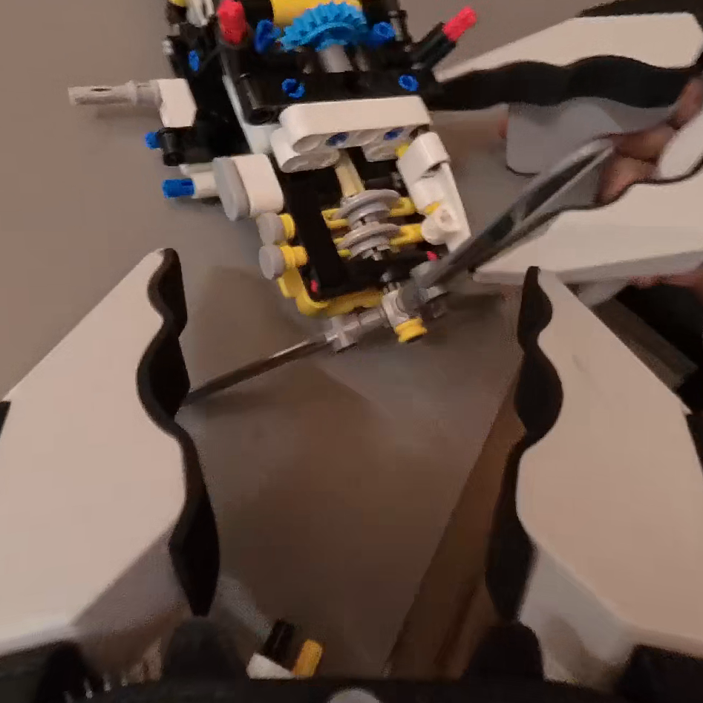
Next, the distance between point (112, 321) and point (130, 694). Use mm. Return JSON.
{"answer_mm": 67}
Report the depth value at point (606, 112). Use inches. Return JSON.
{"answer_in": 8.0}
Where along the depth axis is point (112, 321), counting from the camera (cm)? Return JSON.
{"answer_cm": 10.6}
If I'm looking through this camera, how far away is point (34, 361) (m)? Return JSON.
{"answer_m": 0.145}
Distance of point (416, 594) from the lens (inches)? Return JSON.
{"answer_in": 6.2}
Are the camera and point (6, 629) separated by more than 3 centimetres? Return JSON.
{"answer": true}
